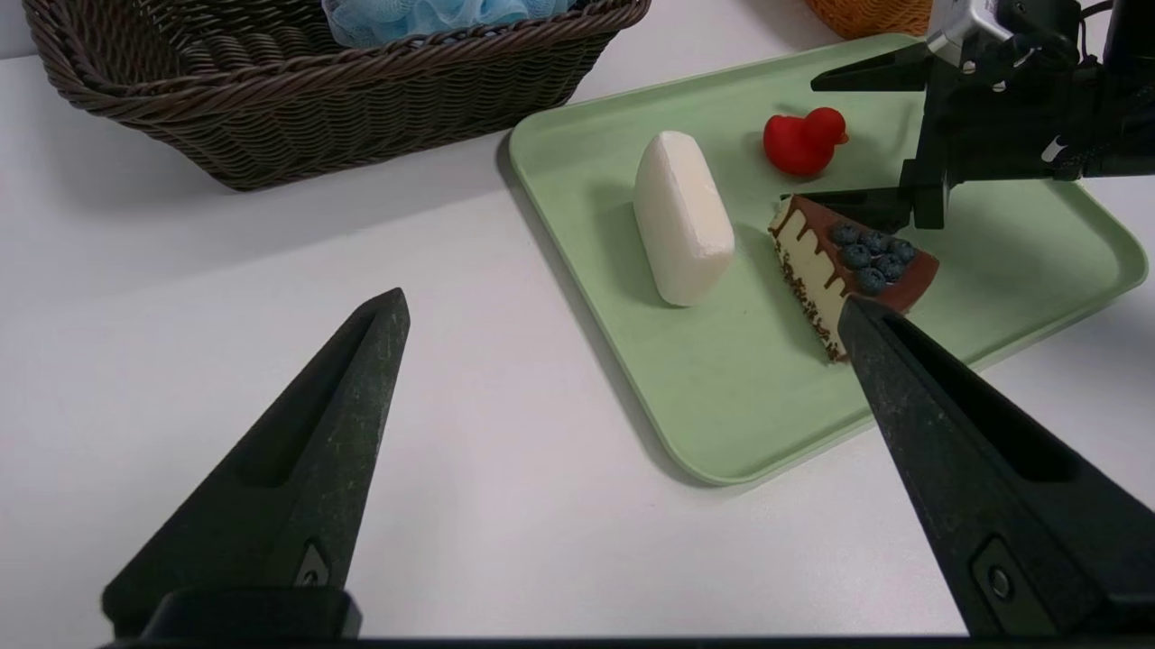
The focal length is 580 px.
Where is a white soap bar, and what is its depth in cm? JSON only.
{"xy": [679, 210], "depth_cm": 30.3}
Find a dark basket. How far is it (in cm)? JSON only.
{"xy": [226, 75], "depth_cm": 25.4}
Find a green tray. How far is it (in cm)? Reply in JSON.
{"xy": [752, 404], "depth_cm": 31.6}
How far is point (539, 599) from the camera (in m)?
0.260
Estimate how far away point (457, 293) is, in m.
0.331
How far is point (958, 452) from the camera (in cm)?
8.3
